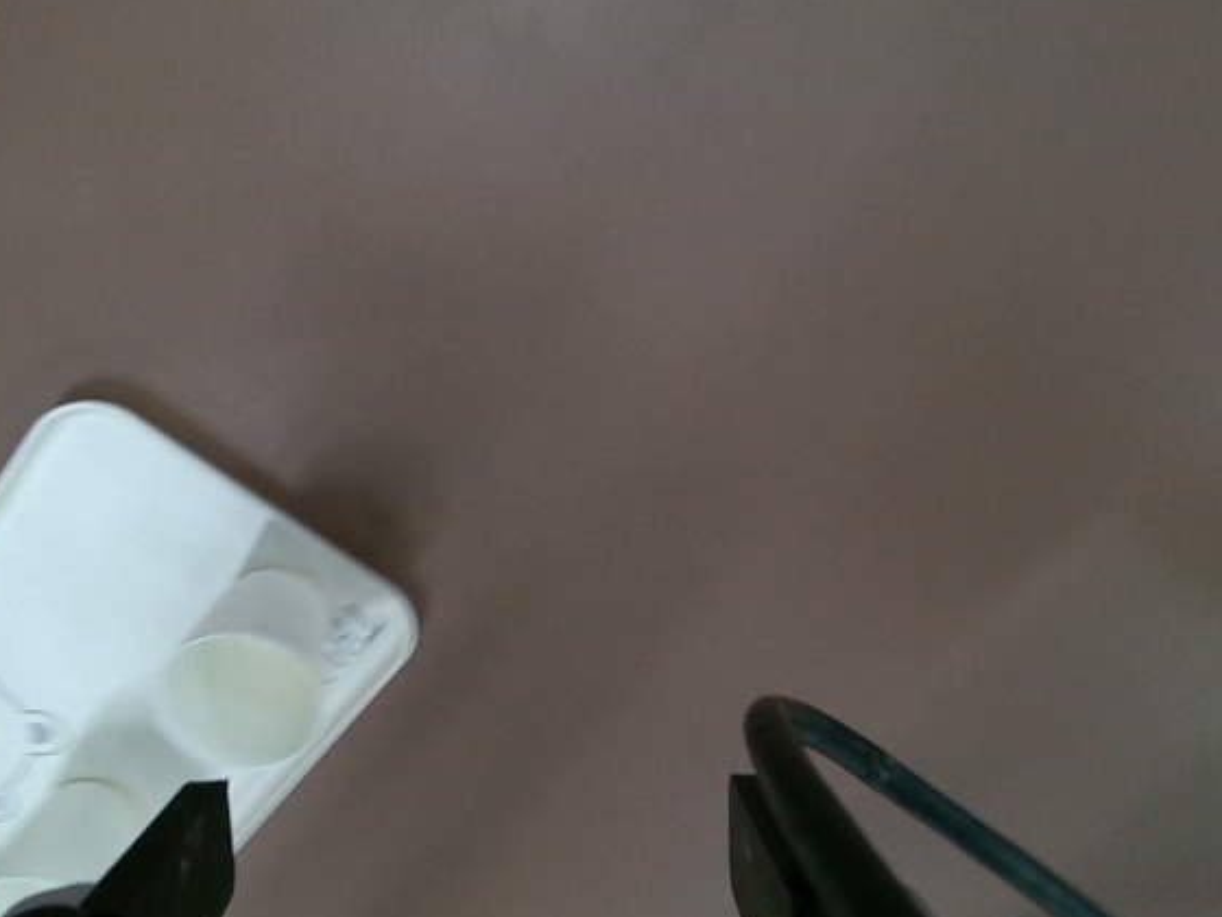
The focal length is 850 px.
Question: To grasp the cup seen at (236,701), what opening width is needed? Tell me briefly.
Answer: About 7.1 centimetres.

